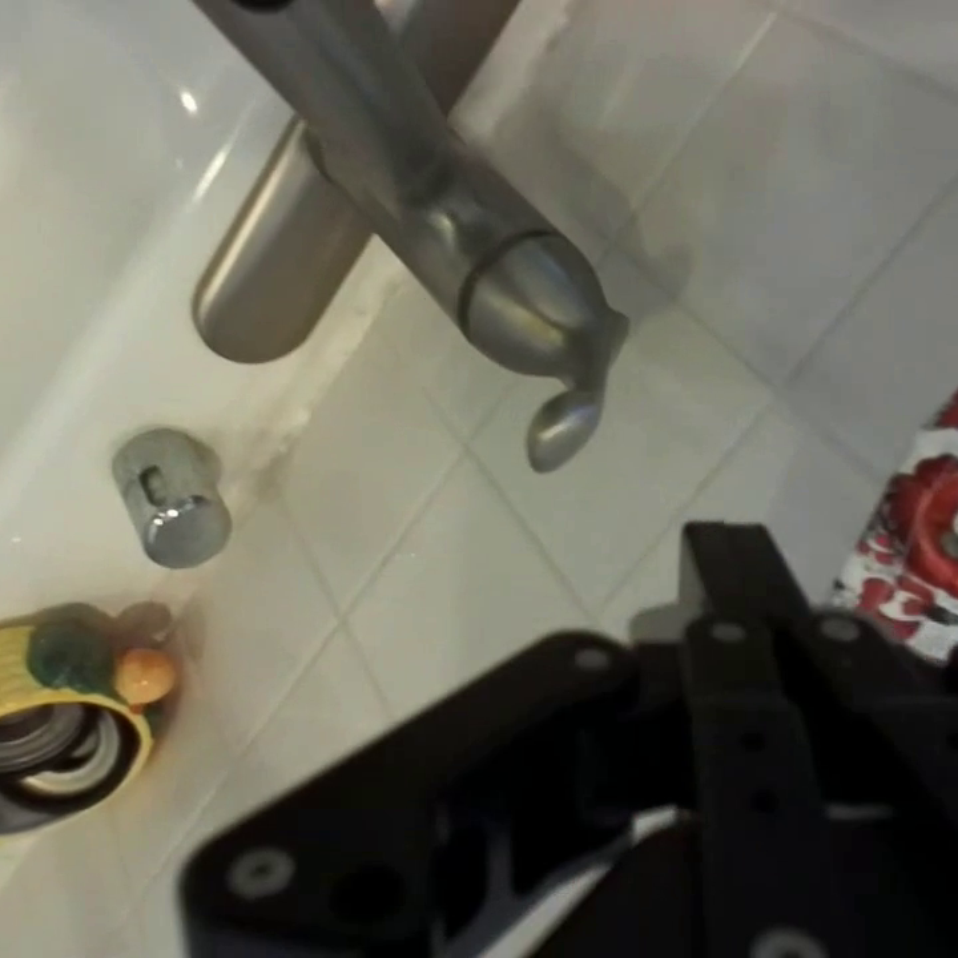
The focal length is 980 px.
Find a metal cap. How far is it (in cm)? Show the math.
Pixel: (180, 511)
Endpoints: (129, 516), (220, 475)
Size in pixels = √((220 − 129)² + (516 − 475)²) = 100 px
Real size ≈ 4.6 cm
Depth = focal length × real size / size in pixels = 980 × 4.6 / 100 = 45.1 cm
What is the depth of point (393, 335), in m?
0.506
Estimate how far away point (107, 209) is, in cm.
47.3
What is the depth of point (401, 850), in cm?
9.0
